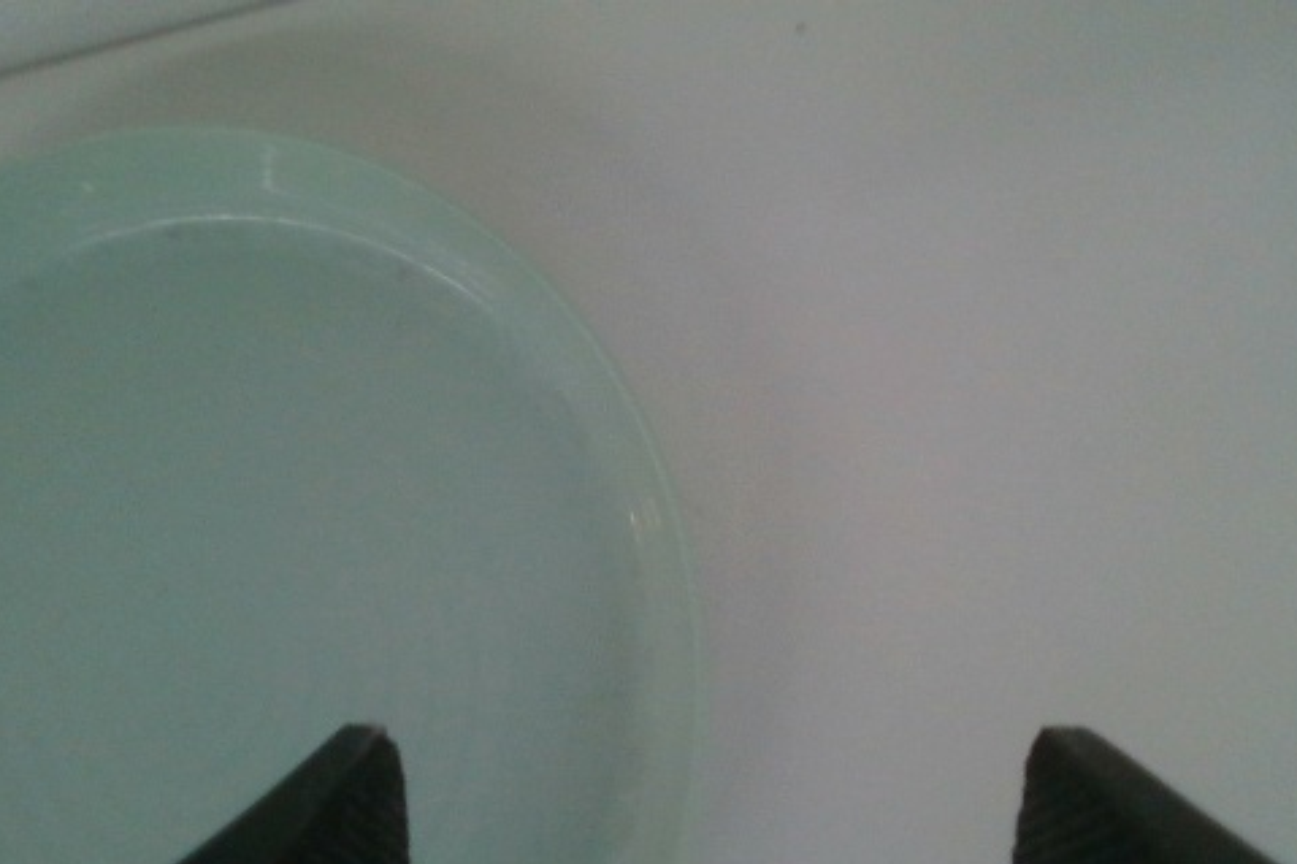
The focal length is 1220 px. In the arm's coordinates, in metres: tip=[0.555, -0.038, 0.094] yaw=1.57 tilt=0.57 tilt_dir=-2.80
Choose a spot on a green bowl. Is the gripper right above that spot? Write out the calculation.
Green bowl: pixel (188, 545)
Going straight down, the gripper lands at: (792, 771)
Error right in the picture: about -0.106 m
Error up in the picture: about 0.038 m
Picture right, in the arm's axes = (cos(yaw), sin(yaw)) = (cos(1.57), sin(1.57)) = (0.001, 1.000)
Picture up, in the arm's axes = (-sin(yaw), cos(yaw)) = (-1.000, 0.001)
Move = error right * picture right + error up * picture up = -0.106 * (0.001, 1.000) + 0.038 * (-1.000, 0.001) = (-0.038, -0.106) m
New position = tip + move = (0.555, -0.038) + (-0.038, -0.106) = (0.517, -0.144) m
Distance to move = sqrt((-0.038)^2 + (-0.106)^2) = 0.113 m
Lined up (within 0.02 m)? 0.113 >= 0.02, so no
